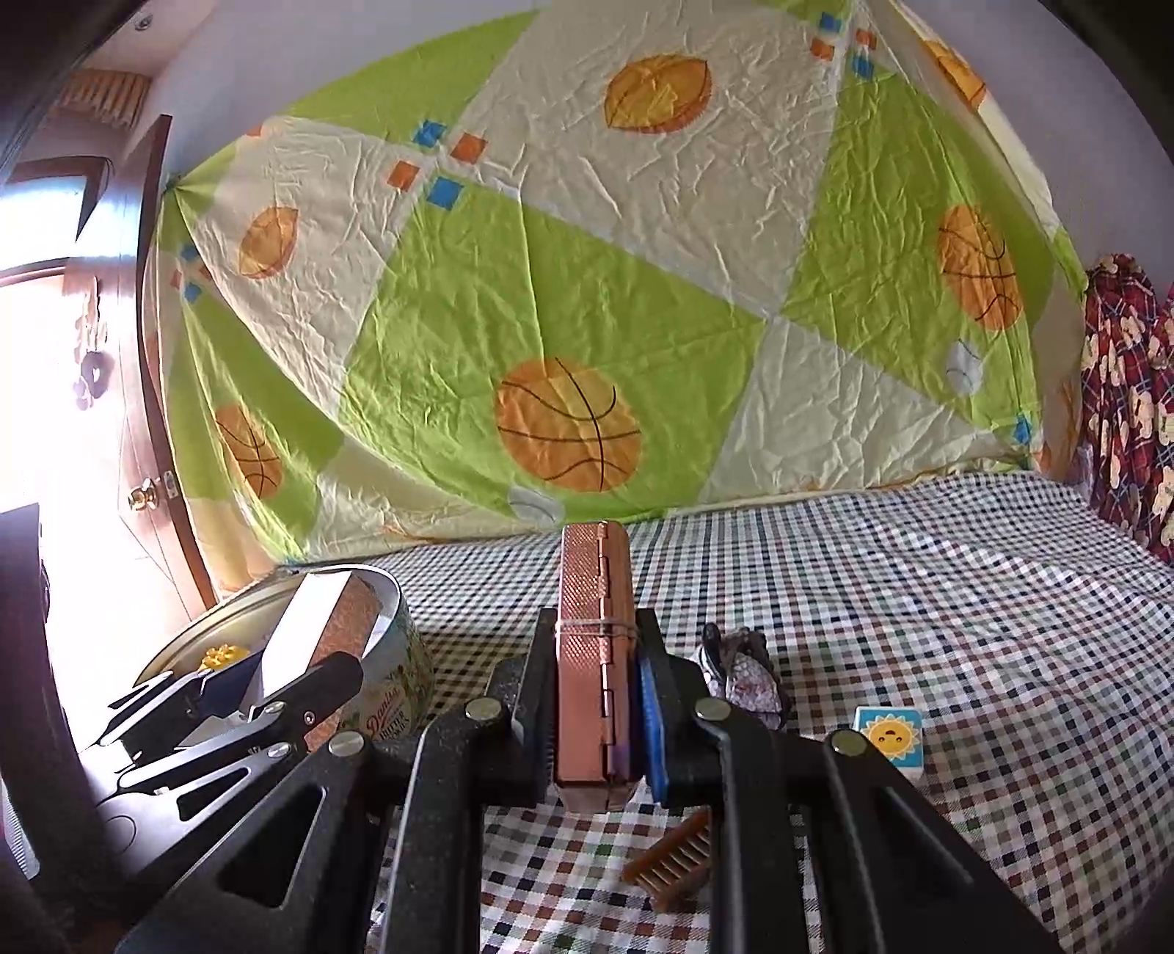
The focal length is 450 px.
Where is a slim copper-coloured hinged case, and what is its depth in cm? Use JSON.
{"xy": [596, 776], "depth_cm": 7.7}
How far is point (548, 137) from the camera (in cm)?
37.9
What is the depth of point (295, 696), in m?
0.119
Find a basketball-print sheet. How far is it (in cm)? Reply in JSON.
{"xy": [572, 260], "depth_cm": 42.4}
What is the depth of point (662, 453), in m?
0.481
